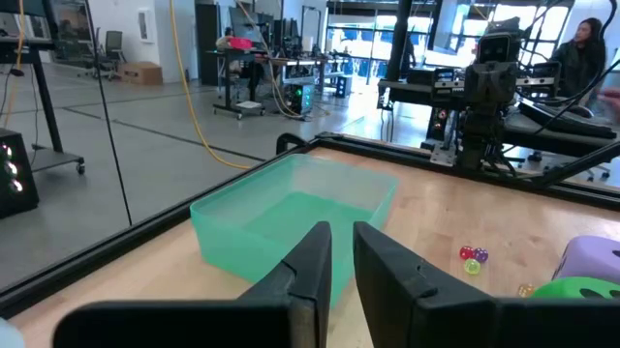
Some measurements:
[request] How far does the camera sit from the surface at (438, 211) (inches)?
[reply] Estimated at 21 in.
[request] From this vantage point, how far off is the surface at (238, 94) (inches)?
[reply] Somewhere near 182 in.
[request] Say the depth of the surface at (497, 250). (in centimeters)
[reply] Its depth is about 44 cm.
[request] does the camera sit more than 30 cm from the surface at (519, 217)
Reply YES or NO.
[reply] YES.
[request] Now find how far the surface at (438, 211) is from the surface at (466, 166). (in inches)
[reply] About 9 in apart.
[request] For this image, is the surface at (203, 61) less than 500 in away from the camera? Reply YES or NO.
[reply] YES.
